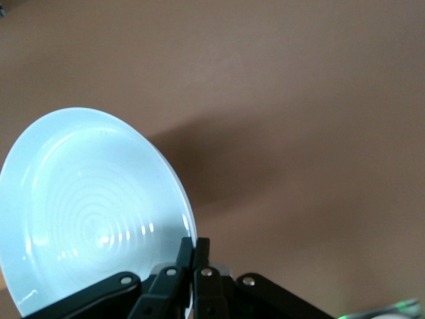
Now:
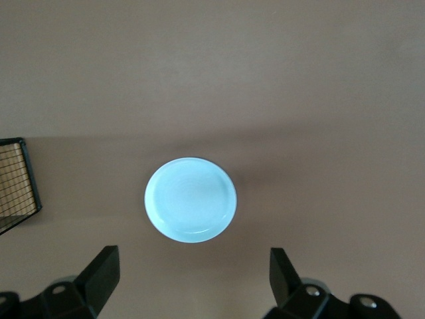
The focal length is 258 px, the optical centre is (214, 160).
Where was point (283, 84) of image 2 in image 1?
[375, 13]
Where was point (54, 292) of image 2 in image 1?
on the gripper
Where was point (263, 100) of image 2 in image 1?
[356, 38]
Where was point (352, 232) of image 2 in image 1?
out of view
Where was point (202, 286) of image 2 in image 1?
[326, 251]
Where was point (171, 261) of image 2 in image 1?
[288, 231]
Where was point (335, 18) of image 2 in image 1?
out of view
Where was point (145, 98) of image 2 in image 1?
[232, 71]
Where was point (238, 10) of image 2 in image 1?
out of view
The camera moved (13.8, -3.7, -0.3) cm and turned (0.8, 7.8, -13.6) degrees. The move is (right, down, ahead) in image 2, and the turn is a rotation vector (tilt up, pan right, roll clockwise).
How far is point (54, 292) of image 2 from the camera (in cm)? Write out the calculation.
Same point in image 1: it moves with the camera, so can't triangulate
Depth ~ 10.3 cm
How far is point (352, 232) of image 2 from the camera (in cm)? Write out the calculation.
Same point in image 1: out of view, so can't triangulate
Depth ~ 54.6 cm
